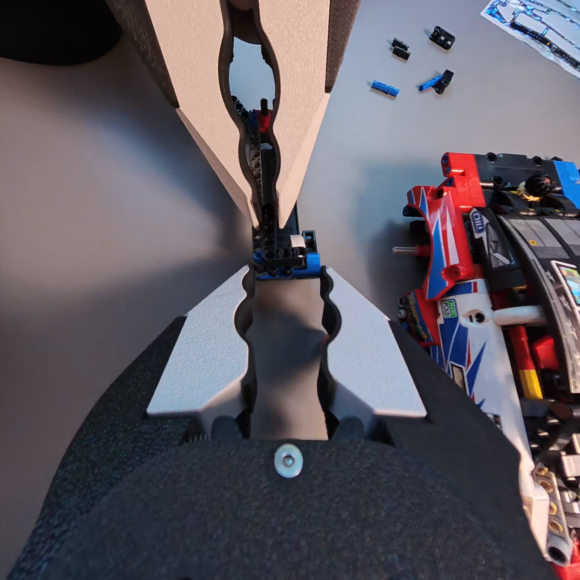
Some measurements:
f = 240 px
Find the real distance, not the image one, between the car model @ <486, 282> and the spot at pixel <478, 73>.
9.7 in
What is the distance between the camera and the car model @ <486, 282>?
5.0 in
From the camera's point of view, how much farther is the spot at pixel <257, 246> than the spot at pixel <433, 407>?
3.0 in
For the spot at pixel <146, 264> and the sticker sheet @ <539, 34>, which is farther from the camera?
the sticker sheet @ <539, 34>
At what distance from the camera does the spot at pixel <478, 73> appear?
9.3 in
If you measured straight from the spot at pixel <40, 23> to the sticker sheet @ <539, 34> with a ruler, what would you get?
17.9 in
